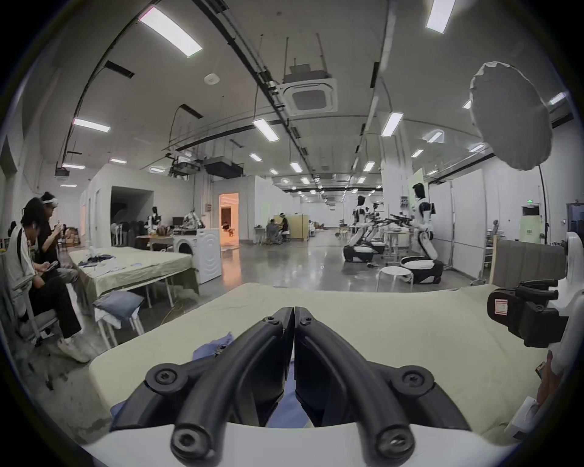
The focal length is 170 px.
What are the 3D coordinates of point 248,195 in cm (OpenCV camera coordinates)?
(-193.1, -173.1, 737.5)

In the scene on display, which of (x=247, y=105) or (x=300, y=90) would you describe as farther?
(x=247, y=105)

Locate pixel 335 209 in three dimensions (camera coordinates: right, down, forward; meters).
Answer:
(2.124, -1.220, 8.179)

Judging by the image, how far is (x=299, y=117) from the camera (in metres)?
5.827

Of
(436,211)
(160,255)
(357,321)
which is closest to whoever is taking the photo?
(357,321)

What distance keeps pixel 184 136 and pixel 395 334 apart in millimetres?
8854

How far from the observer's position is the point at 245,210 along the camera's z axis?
745.9cm

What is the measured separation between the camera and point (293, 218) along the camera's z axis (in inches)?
325.69

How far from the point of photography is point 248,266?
3726mm

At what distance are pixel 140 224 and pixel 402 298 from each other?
23.529 ft

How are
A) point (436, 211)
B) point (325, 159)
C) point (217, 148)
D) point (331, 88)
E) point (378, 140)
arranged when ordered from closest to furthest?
1. point (331, 88)
2. point (436, 211)
3. point (378, 140)
4. point (217, 148)
5. point (325, 159)

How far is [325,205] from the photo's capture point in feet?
27.365

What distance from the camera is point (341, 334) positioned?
58.8cm

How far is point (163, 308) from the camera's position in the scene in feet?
4.643

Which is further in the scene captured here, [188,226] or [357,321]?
[188,226]

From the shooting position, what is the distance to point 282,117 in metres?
3.788

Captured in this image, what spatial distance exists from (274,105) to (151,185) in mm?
5330

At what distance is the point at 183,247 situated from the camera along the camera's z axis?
2310mm

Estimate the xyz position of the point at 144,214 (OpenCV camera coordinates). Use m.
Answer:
(-5.853, -0.774, 5.152)

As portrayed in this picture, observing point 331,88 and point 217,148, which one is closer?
point 331,88

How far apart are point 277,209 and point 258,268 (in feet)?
17.707

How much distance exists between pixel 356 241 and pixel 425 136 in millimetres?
6611

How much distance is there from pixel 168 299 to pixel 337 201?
792.1cm
